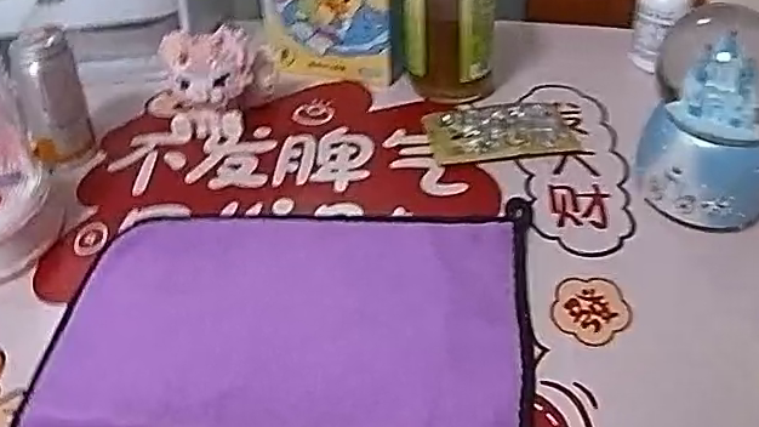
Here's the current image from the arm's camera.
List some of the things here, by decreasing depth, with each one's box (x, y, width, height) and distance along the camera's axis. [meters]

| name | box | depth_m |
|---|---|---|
| pink pig figurine | [148, 24, 122, 118] | 0.547 |
| gray metal can | [10, 25, 85, 140] | 0.509 |

